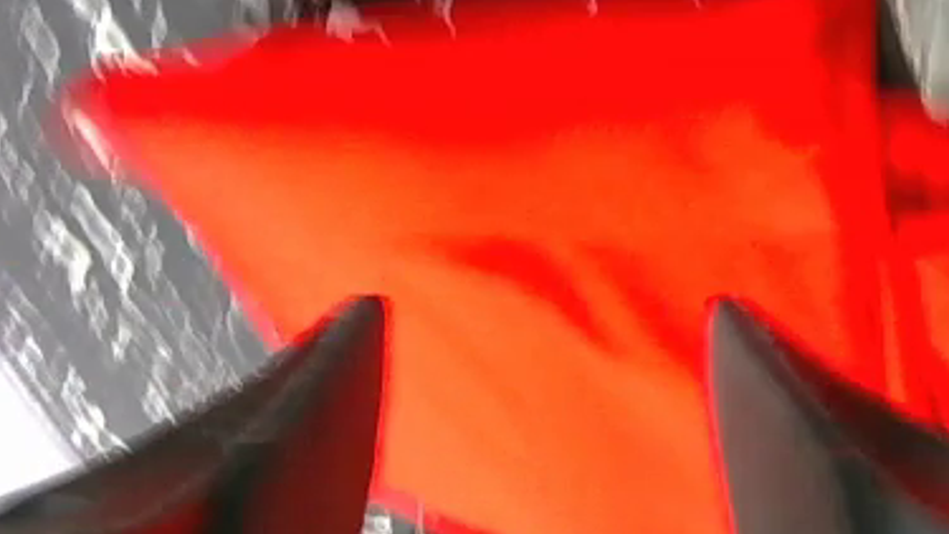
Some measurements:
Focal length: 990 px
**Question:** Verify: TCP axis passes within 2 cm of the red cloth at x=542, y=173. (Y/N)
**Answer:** N.

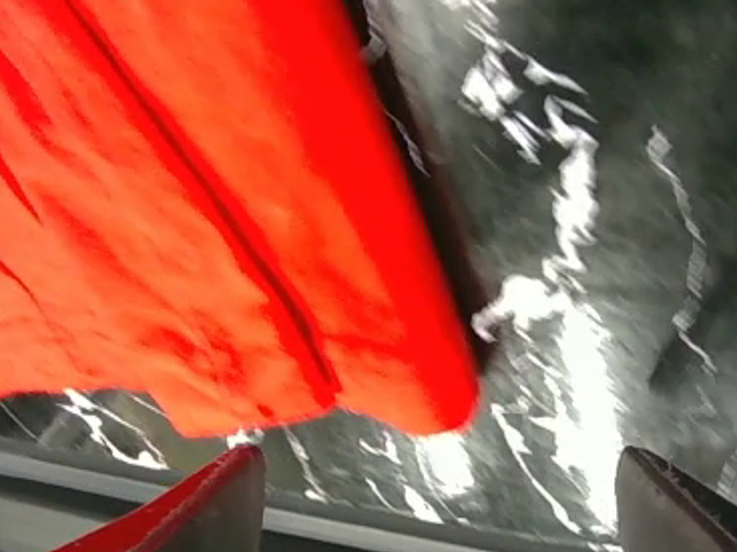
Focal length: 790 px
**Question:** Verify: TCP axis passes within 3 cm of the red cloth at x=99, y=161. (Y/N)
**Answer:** N.

